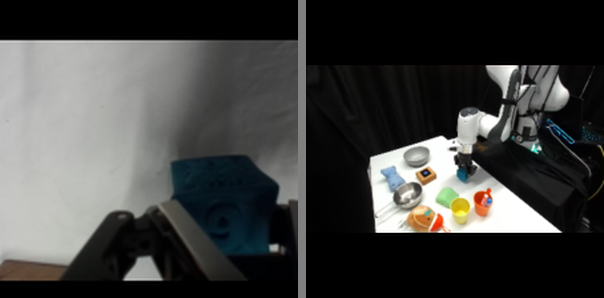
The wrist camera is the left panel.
Need to know how much deeper the spot at pixel <165, 134> is than the spot at pixel <239, 212>. Answer in cm. Number only. -> 7.5
which of the blue cube @ <222, 205> and the spot at pixel <291, 88> does the camera see from farther away -> spot at pixel <291, 88>
Find which of the spot at pixel <272, 138> and the spot at pixel <186, 168> lies farther from the camera. -> spot at pixel <272, 138>
If you stretched a string from the spot at pixel <272, 138> straight to the blue cube @ <222, 205>, how long would it be (cm)? Number only. -> 9.5
How far is the spot at pixel <230, 105> from where the picture was taken (cm)? Number only. -> 17.9
